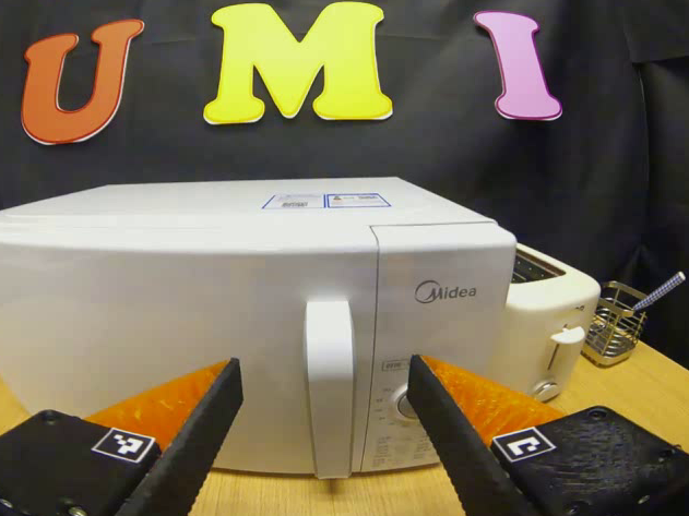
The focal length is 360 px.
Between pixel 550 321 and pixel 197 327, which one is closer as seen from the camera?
pixel 197 327

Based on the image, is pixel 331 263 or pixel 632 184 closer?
pixel 331 263

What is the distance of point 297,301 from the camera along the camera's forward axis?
0.152 metres

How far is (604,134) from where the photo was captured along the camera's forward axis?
0.566 m

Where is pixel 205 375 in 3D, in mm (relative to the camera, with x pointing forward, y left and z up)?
(129, 56, -57)

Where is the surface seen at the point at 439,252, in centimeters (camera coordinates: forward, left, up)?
(14.8, -4.1, 0.2)

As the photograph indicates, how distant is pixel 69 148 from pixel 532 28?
0.985 metres

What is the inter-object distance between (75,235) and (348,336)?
0.143m

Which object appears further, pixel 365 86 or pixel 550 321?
pixel 365 86

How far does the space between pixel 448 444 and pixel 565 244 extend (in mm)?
693

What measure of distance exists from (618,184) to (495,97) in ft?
1.234

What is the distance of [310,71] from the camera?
52.2 cm

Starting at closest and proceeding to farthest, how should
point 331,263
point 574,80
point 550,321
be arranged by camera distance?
point 331,263 < point 550,321 < point 574,80

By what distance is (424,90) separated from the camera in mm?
548

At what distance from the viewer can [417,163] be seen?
57.8 cm

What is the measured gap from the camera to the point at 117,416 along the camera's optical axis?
0.088m

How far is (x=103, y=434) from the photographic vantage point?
70mm

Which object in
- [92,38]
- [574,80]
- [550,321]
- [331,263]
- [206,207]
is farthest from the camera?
[574,80]

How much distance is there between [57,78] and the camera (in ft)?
1.362

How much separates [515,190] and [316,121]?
0.403m

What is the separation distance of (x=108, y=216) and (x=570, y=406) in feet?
1.491

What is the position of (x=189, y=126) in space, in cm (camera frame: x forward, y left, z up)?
(51.2, 26.6, 24.9)

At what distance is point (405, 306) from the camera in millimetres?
156
